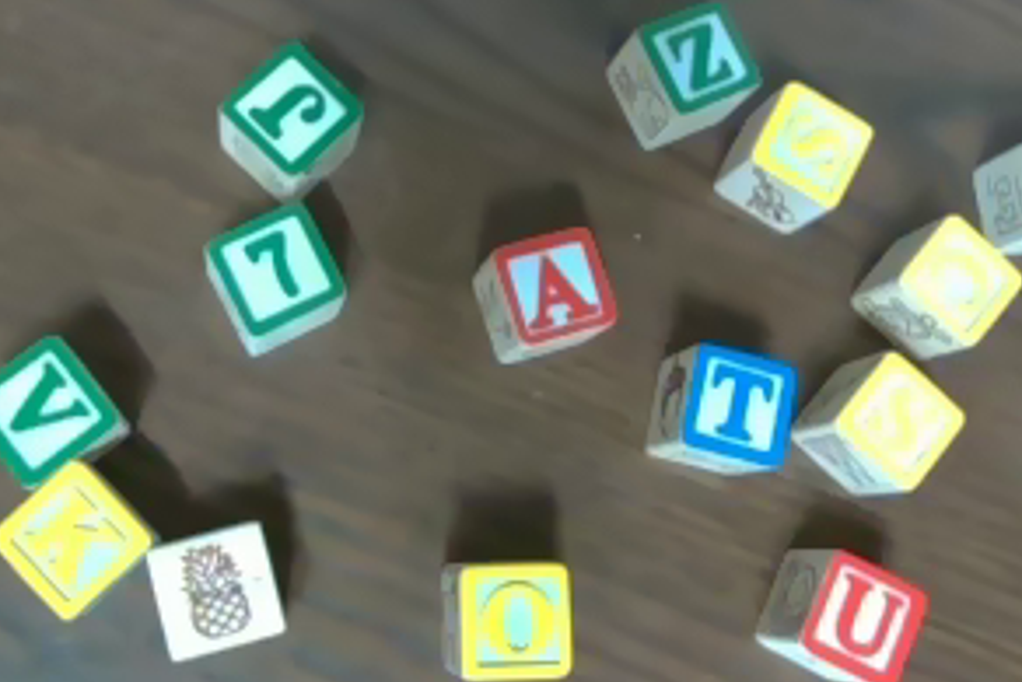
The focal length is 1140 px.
When the wrist drifts right in the image from above the yellow cube seen at (x=71, y=540), is it going away from or toward the yellow-faced cube seen at (x=505, y=599)?
=> toward
To find the yellow cube seen at (x=71, y=540) in a copy of this photo flipped top-to-bottom, should you look on the right or left?
=> left
To swap the yellow-faced cube seen at (x=505, y=599) and the pineapple-picture cube seen at (x=218, y=599), which way should someone at the camera slide the pineapple-picture cube seen at (x=218, y=599), right or left?
=> right
